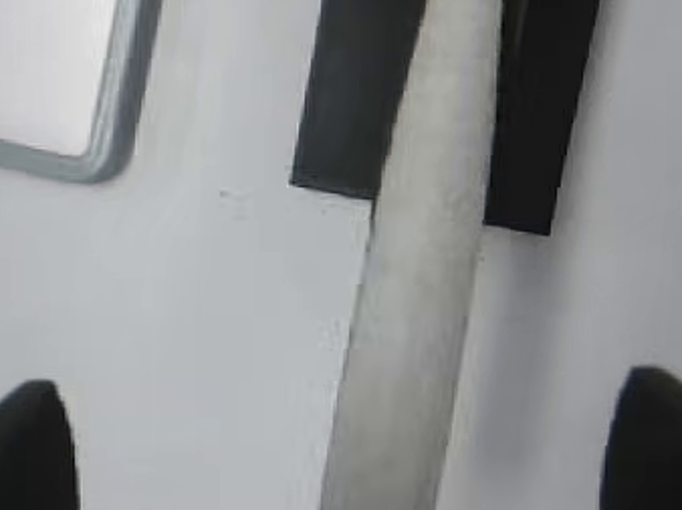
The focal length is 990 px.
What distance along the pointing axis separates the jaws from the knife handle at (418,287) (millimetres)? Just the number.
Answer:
41
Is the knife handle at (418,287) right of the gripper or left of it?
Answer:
right
